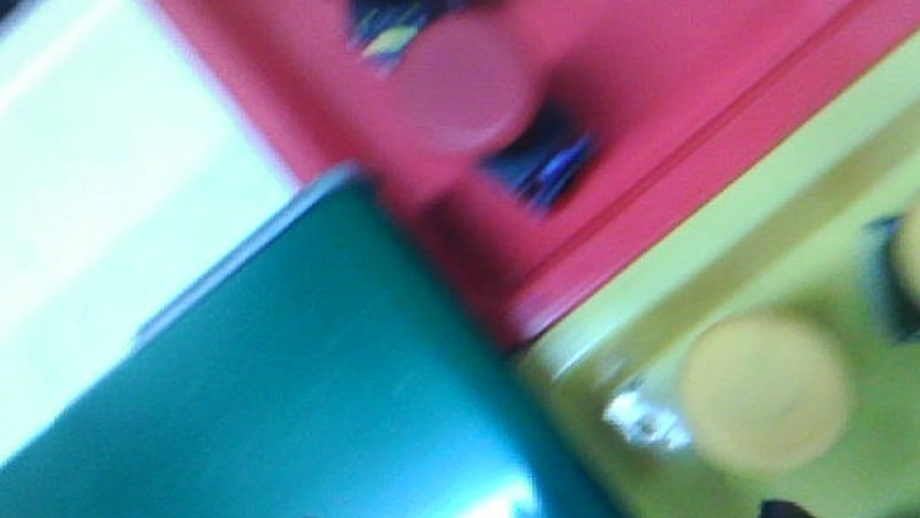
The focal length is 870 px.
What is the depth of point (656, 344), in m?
0.270
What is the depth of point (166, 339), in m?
0.235
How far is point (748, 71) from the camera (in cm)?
27.8
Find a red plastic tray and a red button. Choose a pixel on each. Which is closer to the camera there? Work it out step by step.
Red plastic tray: at (688, 51), depth ≈ 28.2 cm
Red button: at (469, 88), depth ≈ 21.7 cm
Depths: 21.7 < 28.2
Closer to the camera: red button
